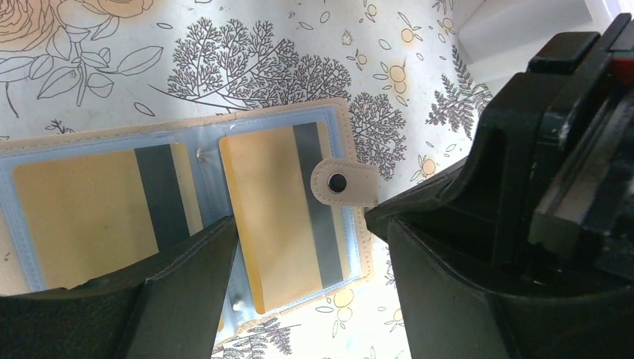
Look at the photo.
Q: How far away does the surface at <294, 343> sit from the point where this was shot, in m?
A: The depth is 0.172 m.
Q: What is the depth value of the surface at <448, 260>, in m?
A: It's about 0.092 m away.
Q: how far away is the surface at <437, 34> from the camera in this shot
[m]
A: The surface at <437, 34> sits about 0.198 m away.
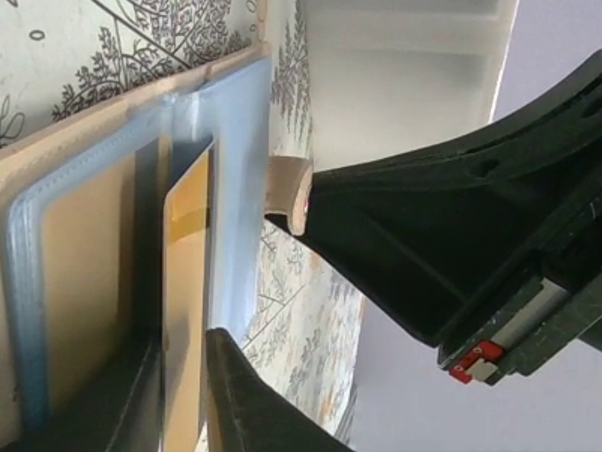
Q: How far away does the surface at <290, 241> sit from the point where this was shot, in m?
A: The depth is 0.315 m.
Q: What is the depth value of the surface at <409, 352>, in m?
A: It's about 0.815 m away.
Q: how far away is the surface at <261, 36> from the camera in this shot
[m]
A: The surface at <261, 36> sits about 0.222 m away.
